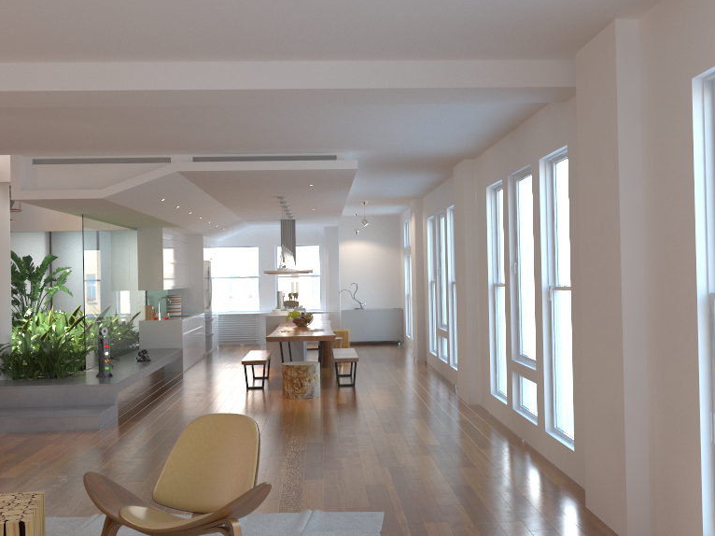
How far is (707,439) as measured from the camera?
379cm

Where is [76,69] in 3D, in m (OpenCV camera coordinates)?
(-1.73, -1.22, 5.11)

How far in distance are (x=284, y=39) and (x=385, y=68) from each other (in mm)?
772

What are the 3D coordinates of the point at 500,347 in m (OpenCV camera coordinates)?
(1.45, 0.81, 8.35)

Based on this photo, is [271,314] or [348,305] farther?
[348,305]

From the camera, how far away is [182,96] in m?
5.33

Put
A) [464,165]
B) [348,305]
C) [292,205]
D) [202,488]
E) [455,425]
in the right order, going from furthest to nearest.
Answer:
[348,305] → [292,205] → [464,165] → [455,425] → [202,488]

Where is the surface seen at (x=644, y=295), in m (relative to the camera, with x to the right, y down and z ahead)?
(1.54, 0.15, 4.41)

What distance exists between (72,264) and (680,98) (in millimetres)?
11534

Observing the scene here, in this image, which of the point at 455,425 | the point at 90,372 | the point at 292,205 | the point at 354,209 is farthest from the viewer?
the point at 354,209

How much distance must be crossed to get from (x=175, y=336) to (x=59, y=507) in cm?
774

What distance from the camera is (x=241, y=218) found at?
14.9 m

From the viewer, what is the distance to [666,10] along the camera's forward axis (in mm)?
4058

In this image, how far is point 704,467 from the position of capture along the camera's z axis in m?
3.78

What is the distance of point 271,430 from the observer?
7887mm

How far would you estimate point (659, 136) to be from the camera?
4175mm

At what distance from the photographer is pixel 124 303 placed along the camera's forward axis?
12.1 m

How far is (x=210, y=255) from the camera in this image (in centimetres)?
1652

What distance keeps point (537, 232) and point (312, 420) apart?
3.17 m

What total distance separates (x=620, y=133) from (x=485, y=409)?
491cm

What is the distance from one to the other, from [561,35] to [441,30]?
71cm

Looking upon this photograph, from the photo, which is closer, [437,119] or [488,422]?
[437,119]

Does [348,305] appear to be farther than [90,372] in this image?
Yes
